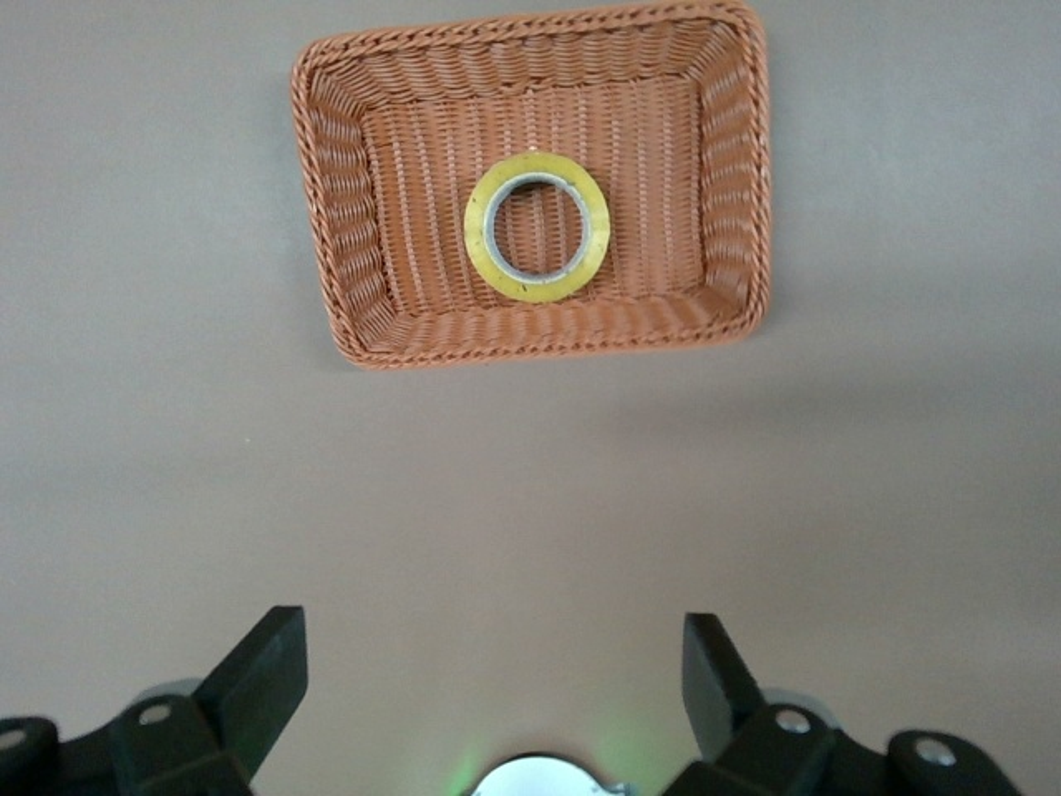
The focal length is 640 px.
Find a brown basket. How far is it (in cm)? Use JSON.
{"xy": [642, 92], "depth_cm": 51.0}
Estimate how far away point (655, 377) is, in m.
0.57
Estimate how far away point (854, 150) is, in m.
0.52
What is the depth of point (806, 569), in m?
0.61
